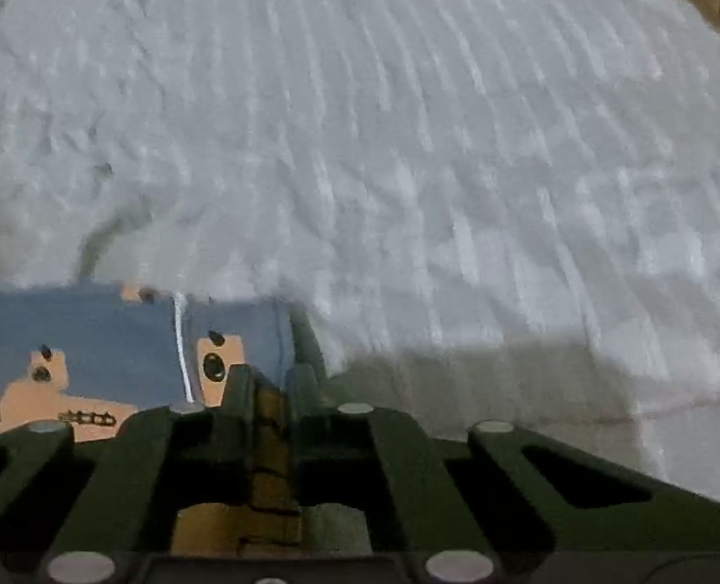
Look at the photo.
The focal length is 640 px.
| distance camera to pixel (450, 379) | 20.7 cm. |
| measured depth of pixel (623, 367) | 20.2 cm. |
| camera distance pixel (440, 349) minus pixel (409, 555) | 15.3 cm. |
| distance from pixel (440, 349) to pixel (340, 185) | 9.6 cm. |
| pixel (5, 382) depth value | 17.7 cm. |
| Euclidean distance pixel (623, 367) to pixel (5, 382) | 19.8 cm. |
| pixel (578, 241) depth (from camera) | 24.3 cm. |
